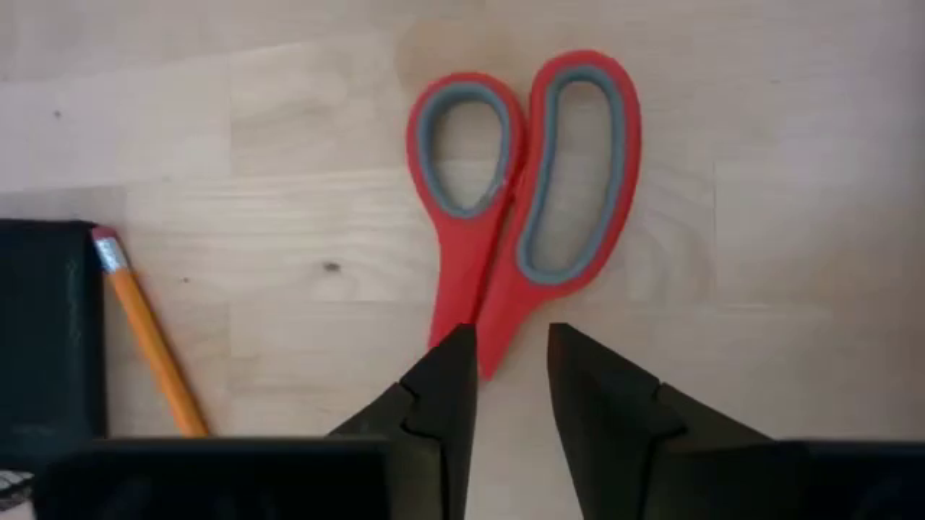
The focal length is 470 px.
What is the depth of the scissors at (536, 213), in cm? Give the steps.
Real size ≈ 6.2 cm
Endpoints: (433, 225), (630, 203)
Size in the image = √((630 - 433)² + (225 - 203)²) = 198 px
Depth = focal length · real size / size in the image = 470 · 6.2 / 198 = 14.7 cm
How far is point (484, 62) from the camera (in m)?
0.157
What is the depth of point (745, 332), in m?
0.140
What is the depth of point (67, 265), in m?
0.191
